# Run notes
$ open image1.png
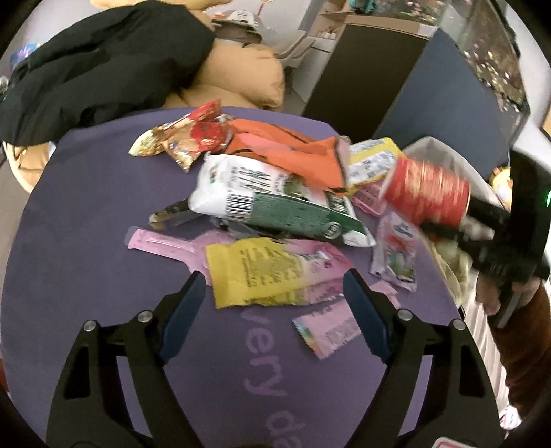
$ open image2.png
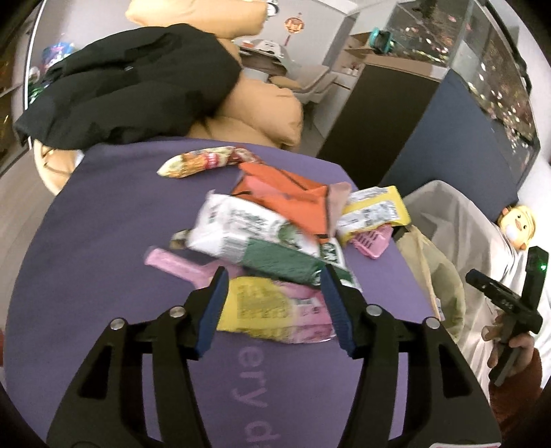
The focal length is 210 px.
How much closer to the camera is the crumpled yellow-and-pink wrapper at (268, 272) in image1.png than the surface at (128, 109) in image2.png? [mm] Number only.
121
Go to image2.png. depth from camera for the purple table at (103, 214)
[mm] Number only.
190
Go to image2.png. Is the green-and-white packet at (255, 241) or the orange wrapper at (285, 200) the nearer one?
green-and-white packet
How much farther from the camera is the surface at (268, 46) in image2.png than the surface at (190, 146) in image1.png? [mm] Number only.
1802
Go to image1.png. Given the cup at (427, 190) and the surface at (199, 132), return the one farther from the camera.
surface at (199, 132)
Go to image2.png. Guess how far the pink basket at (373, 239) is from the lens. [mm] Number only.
265
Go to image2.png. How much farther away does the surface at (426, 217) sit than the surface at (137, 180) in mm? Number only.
226
